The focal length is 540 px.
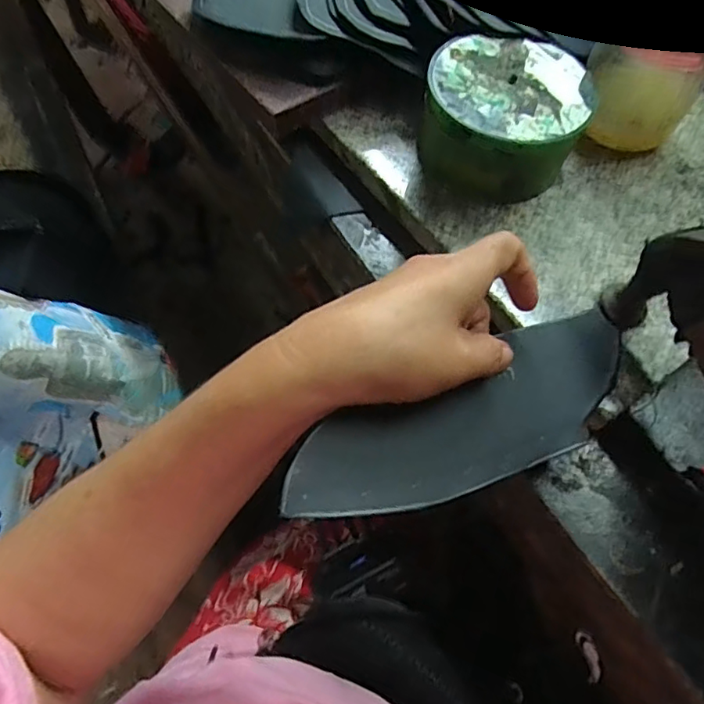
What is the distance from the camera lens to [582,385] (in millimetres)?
296

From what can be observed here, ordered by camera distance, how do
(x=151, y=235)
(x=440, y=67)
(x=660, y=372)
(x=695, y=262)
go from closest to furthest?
(x=695, y=262) → (x=660, y=372) → (x=440, y=67) → (x=151, y=235)

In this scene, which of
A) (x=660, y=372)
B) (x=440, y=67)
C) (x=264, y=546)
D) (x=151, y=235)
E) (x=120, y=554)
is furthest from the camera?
(x=151, y=235)

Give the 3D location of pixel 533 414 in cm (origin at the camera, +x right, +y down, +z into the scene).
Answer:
(9.3, 3.2, 27.9)

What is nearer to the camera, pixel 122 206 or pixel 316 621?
pixel 316 621

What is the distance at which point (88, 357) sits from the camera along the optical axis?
16.55 inches

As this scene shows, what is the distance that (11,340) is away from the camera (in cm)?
37.3

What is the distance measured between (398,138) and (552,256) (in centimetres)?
13.7

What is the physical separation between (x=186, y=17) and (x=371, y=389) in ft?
1.128

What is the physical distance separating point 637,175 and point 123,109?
1408mm

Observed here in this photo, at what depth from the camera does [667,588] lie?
26.9 cm

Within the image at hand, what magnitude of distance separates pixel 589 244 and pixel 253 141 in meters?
0.288

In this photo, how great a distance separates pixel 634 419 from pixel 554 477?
65mm

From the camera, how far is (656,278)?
0.929 feet

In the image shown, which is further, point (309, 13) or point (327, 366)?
point (309, 13)

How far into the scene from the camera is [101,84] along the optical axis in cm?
154.9

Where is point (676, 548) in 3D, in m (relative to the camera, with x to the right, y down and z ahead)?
(0.165, 0.100, 0.277)

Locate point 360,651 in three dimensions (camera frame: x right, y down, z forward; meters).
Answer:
(0.006, 0.184, 0.335)

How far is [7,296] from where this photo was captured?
1.326ft

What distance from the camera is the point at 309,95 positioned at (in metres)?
0.372

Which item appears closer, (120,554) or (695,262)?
(120,554)

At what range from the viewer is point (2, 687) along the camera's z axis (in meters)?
0.211

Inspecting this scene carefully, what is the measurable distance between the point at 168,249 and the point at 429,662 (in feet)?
3.690
